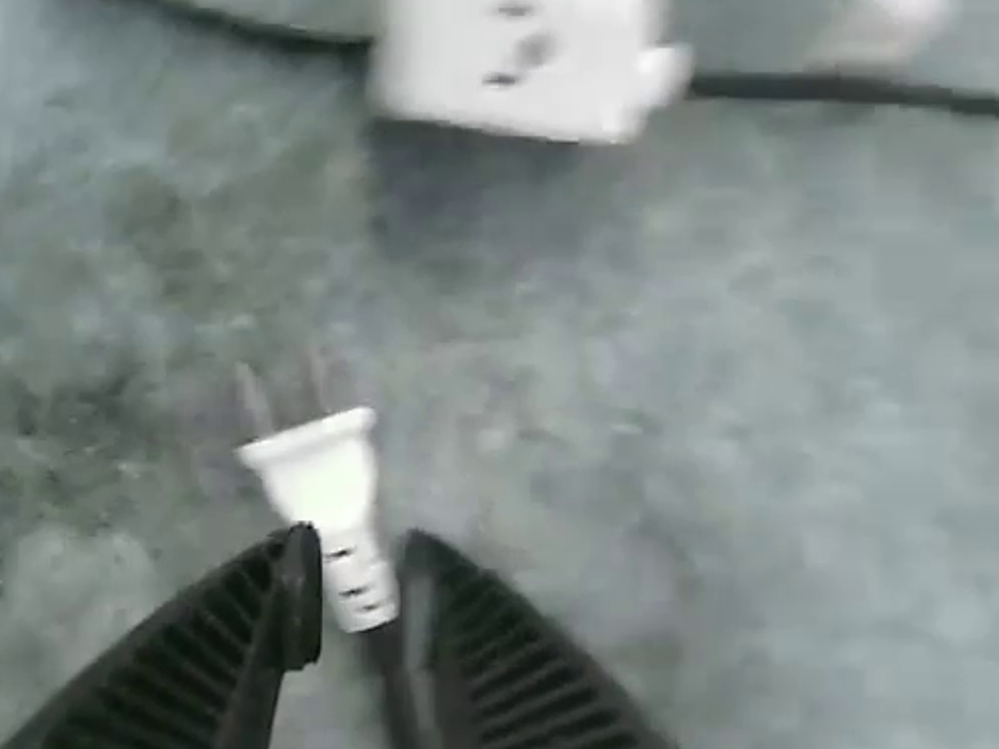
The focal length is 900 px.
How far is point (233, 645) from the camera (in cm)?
10.3
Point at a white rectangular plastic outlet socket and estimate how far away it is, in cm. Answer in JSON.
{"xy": [517, 47], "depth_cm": 16.6}
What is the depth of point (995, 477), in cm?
20.7
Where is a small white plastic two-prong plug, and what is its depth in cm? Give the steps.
Location: (317, 475)
Opposite edges: (303, 425), (371, 628)
Span in the image = √((371 - 303)² + (628 - 425)²) = 214 px
True span ≈ 3.9 cm
Distance from the camera = focal length · true span / span in the image = 900 · 3.9 / 214 = 16.4 cm
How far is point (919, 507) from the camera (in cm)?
20.0
